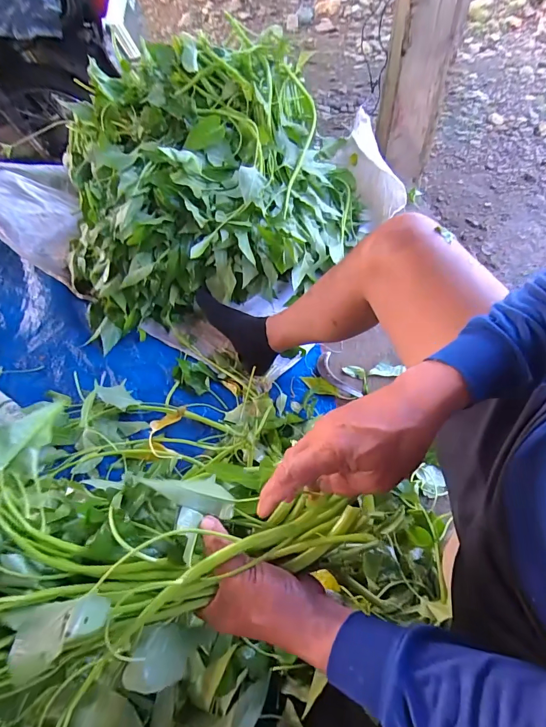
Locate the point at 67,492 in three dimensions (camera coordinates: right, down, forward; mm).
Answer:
(-360, 225, 669)

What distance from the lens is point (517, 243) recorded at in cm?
156.2

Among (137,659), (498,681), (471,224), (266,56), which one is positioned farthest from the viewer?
(471,224)

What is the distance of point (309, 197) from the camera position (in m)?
0.984

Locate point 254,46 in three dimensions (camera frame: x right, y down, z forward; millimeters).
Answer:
(-45, -770, 929)

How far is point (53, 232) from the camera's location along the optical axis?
123.8 cm

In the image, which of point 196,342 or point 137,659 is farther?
point 196,342

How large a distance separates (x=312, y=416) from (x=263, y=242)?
428 millimetres

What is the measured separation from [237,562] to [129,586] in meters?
0.105

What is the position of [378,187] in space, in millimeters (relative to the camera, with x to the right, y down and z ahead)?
(334, -559, 1217)

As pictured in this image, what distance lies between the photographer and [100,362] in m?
0.936

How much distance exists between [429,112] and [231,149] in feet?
2.338

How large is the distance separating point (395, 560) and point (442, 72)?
136.0 centimetres

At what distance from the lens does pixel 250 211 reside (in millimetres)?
895

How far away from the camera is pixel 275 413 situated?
0.811 metres

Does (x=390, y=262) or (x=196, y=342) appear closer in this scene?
(x=390, y=262)

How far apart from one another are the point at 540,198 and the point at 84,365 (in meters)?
2.041

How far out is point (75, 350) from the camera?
94.2cm

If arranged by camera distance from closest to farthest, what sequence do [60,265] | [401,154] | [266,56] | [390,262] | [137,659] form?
[137,659] → [390,262] → [266,56] → [60,265] → [401,154]

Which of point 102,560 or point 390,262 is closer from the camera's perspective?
point 102,560

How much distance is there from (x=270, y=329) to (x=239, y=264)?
0.757 feet

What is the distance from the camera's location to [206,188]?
88.8 cm

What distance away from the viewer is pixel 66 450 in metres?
0.803
